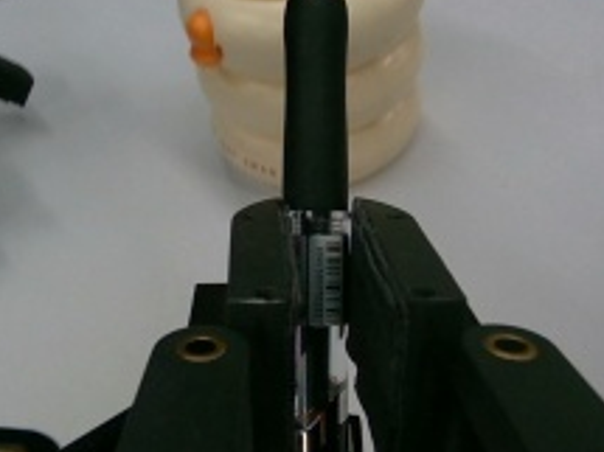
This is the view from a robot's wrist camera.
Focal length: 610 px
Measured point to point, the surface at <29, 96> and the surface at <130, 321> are 7.4 in apart.
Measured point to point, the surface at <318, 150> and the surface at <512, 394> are 1.8 in apart.
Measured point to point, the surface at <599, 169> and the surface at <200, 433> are 10.7 in apart.
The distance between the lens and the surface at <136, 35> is 15.6 in.
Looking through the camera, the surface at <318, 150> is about 3.6 in away.
